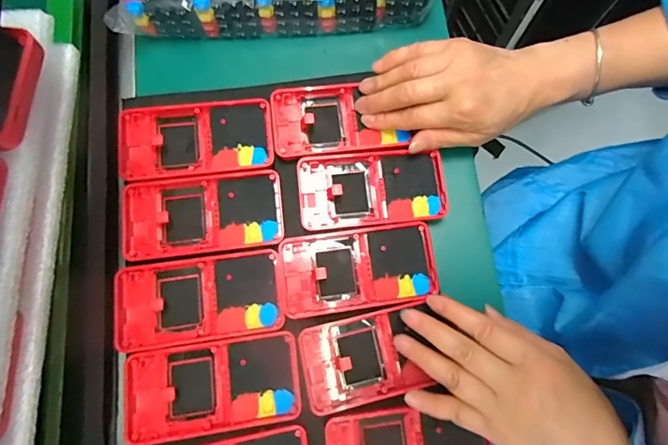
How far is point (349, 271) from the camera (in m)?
0.337
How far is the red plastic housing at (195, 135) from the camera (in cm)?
36.3
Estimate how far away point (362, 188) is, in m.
0.353
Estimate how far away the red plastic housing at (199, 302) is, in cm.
33.0
